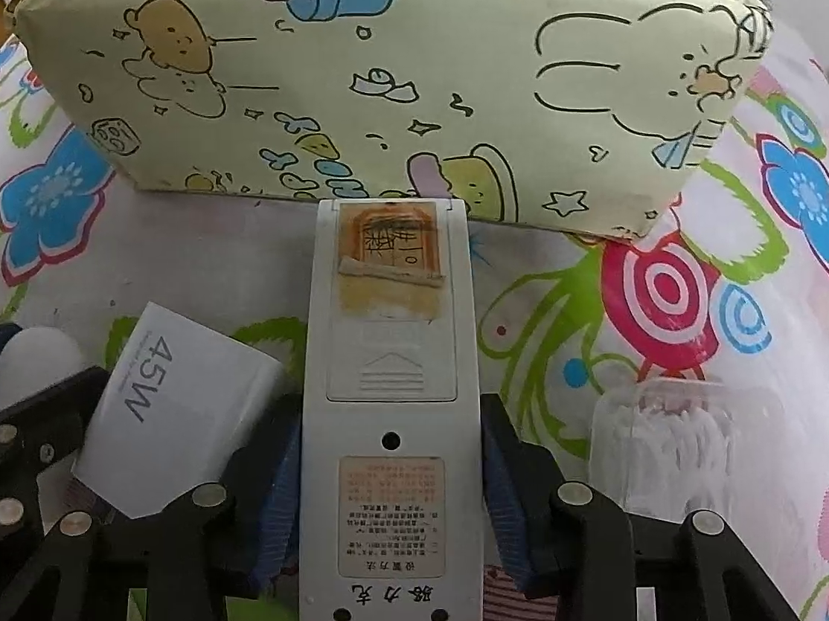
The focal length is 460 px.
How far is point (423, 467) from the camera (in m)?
0.100
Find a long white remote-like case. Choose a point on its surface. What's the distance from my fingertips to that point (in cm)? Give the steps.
Where the fingertips would meet: at (394, 417), depth ≈ 12.9 cm
Long white remote-like case: at (392, 512), depth ≈ 9.6 cm
Forward = object depth − fingertip depth = 9.6 − 12.9 = -3.3 cm
Right of the fingertips ≈ -0.1 cm
Down from the fingertips ≈ 1.4 cm
Straight-line distance = √(forward² + right² + down²) = √((-3.3)² + (-0.1)² + 1.4²) = 3.6 cm
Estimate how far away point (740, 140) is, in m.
0.170
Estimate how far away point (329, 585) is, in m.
0.090
